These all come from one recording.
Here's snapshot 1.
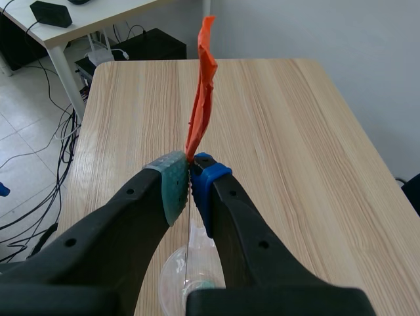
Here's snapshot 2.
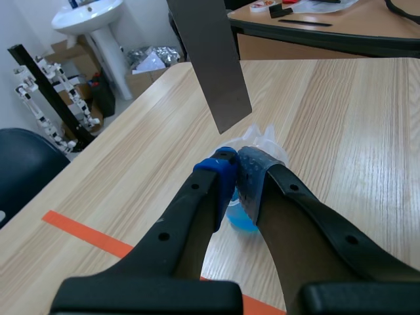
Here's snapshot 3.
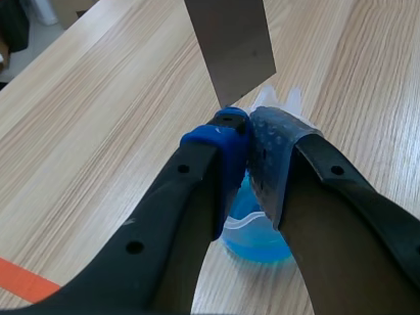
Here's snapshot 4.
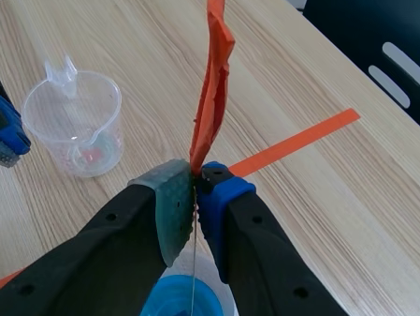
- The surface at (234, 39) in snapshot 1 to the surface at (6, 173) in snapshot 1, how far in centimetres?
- 132.1 cm
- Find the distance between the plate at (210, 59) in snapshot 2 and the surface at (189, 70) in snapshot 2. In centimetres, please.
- 54.5 cm
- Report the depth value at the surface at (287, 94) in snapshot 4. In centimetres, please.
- 50.1 cm
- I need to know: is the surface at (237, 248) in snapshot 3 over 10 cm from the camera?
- yes
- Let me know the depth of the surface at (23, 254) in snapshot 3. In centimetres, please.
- 34.9 cm
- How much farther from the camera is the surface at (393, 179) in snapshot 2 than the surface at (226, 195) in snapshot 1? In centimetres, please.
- 23.6 cm
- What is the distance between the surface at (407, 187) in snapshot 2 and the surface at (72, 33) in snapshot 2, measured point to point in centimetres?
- 230.0 cm
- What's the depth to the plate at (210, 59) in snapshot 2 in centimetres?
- 19.2 cm
